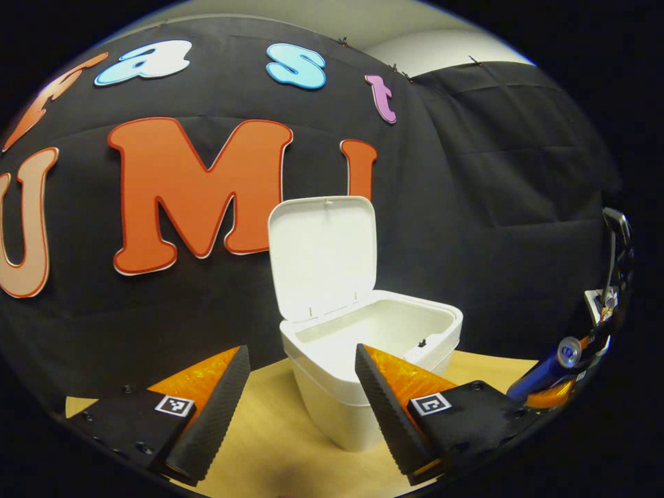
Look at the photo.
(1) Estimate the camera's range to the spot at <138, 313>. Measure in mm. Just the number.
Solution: 286
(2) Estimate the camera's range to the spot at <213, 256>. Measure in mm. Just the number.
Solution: 383
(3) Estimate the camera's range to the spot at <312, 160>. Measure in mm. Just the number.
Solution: 519
